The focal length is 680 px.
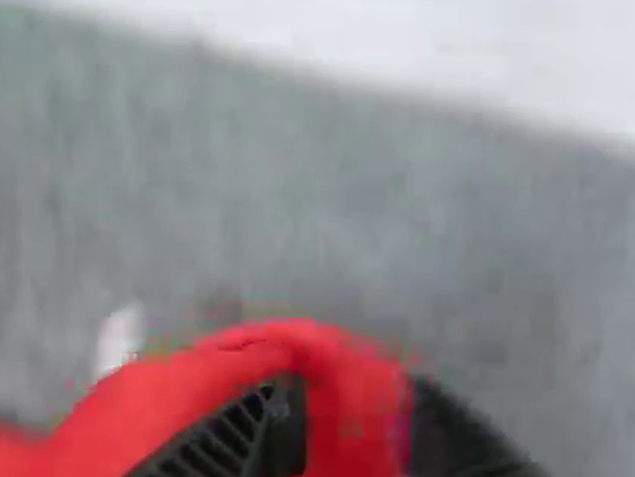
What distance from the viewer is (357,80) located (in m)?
0.240

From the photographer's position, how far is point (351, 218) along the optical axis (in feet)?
0.700

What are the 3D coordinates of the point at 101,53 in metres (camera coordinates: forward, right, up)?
(0.224, -0.069, 0.059)

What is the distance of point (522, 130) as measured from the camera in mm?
244

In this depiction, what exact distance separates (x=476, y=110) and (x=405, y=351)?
0.098 meters

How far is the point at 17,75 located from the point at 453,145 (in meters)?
0.141

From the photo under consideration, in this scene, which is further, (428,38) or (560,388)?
(428,38)

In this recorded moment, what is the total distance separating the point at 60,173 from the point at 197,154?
0.130 ft

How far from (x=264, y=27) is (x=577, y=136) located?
12.0 centimetres

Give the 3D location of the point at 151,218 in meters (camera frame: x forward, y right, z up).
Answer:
(0.201, -0.048, 0.006)

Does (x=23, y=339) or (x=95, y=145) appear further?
(x=95, y=145)

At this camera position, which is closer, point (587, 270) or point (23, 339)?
point (23, 339)

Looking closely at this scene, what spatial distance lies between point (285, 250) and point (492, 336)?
6.8 cm

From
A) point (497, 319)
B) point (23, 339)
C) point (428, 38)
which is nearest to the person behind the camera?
point (23, 339)

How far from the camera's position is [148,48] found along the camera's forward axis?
0.751 feet

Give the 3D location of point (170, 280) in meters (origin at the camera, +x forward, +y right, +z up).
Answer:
(0.193, -0.041, -0.012)

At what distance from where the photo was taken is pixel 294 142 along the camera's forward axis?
223mm

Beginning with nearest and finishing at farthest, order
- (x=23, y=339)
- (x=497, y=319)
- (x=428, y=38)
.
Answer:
(x=23, y=339) < (x=497, y=319) < (x=428, y=38)

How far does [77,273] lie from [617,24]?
193 millimetres

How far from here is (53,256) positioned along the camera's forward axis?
0.190 meters

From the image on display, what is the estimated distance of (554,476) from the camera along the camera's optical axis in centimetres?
18.6

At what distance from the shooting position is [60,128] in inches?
8.23

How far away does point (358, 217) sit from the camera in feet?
0.702
